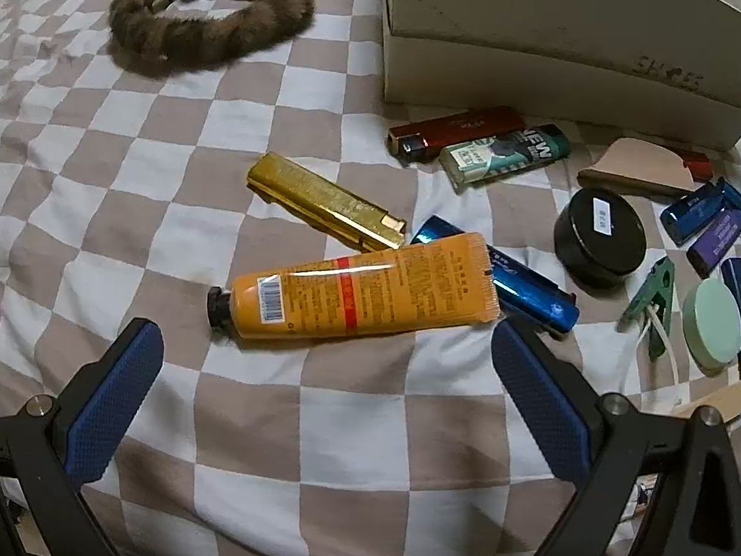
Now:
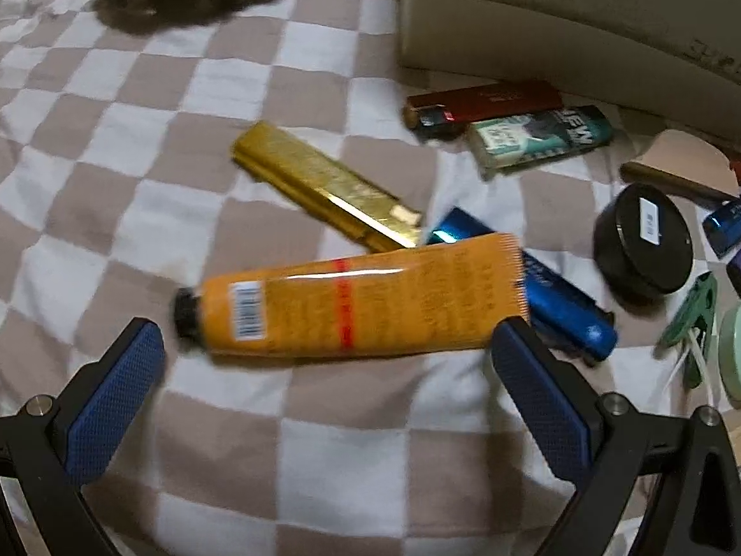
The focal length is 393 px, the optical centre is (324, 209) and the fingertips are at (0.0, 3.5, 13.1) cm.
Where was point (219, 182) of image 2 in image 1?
[237, 204]
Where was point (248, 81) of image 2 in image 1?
[255, 119]
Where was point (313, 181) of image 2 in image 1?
[316, 200]
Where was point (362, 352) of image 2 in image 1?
[363, 330]
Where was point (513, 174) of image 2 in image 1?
[481, 187]
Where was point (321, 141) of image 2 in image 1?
[320, 168]
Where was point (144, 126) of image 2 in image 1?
[167, 159]
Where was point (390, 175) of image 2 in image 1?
[378, 193]
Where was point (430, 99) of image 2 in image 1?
[409, 129]
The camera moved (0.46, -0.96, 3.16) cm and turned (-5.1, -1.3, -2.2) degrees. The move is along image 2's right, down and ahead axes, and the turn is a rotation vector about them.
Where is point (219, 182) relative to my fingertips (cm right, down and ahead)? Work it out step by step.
Same point in image 1: (237, 204)
Lens distortion: small
With the camera's turn undone = (237, 204) rotated by (5.1, 1.3, 2.2) degrees = (247, 166)
Parallax in x = 247 - 219 = 28 px
Pixels from centre = 247 - 324 = -77 px
Depth = (focal length * move right - pixels from centre * move ahead) / parallax = (393 * 0.46 - (-77) * 3.16) / 28 = (180.78 - (-243.32)) / 28 = 424.1 / 28 = 15.1 cm
Right of the camera = (x - centre x) * depth / focal length = (219 - 324) * 15.1 / 393 = -4.0 cm
Down from the camera = (y - centre y) * depth / focal length = (182 - 209) * 15.1 / 393 = -1.0 cm
From the fingertips = (right, down, depth) - fingertips = (-4.0, -1.0, 15.1) - (0.0, 3.5, 13.1) = (-4.0, -4.5, 2.0) cm
Between the fingers? no
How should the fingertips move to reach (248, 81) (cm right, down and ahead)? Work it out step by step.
Same point in image 1: (255, 119)
Lens distortion: too large to triangulate
Depth: about 17.6 cm
Right of the camera: about -3.6 cm
Down from the camera: about -6.0 cm
From the fingertips = (right, down, depth) - fingertips = (-3.6, -6.0, 17.6) - (0.0, 3.5, 13.1) = (-3.6, -9.5, 4.5) cm
Between the fingers? no
